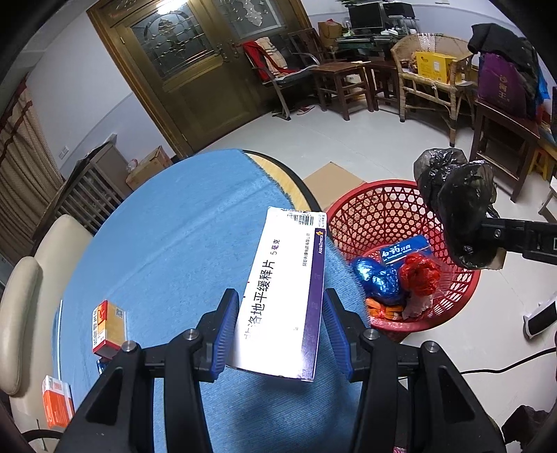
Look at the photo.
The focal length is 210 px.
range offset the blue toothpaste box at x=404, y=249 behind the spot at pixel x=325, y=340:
0.150 meters
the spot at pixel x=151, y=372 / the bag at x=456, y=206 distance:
0.165 meters
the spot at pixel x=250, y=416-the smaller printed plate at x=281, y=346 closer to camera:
Not in the image
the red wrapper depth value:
0.252 meters
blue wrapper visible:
Yes
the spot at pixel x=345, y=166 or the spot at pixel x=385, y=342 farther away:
The spot at pixel x=345, y=166
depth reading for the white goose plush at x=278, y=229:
Not found
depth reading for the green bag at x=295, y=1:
Not visible
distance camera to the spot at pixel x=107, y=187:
1.574 meters
